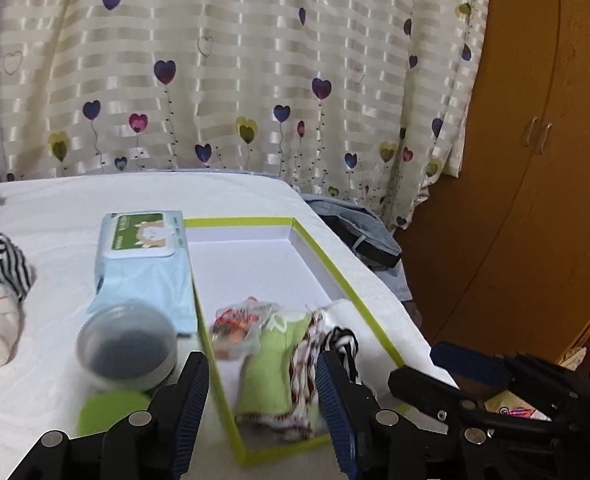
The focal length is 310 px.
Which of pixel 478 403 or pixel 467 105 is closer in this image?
pixel 478 403

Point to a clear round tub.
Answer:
(127, 346)

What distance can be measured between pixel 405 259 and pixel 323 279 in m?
0.902

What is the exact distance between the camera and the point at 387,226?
1135 millimetres

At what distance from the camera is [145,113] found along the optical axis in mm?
639

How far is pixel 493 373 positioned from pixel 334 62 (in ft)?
2.804

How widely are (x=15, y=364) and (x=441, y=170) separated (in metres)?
1.134

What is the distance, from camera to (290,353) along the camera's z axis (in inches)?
8.39

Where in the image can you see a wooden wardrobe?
[535,167]

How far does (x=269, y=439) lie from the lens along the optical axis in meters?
0.179

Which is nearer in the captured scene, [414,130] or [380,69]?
[380,69]

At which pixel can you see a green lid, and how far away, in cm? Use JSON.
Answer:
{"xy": [107, 408], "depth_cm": 12.3}

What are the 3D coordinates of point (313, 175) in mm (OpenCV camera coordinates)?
(62, -210, 983)

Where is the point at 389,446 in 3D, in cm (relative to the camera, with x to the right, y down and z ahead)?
(2.6, 5.0, 6.2)

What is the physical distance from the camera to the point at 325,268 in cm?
35.2

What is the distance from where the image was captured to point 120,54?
1.713 feet

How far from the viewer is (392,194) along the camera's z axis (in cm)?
106.3

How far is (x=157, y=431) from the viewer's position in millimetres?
63

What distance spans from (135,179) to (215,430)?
1.548ft

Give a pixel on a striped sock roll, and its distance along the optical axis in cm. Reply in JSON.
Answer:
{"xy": [5, 264], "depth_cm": 19.5}
